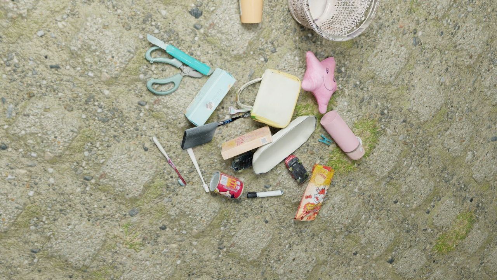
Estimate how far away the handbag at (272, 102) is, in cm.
109.0
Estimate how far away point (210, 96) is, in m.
1.004
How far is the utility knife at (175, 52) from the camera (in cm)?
98.6
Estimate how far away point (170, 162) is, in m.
1.072
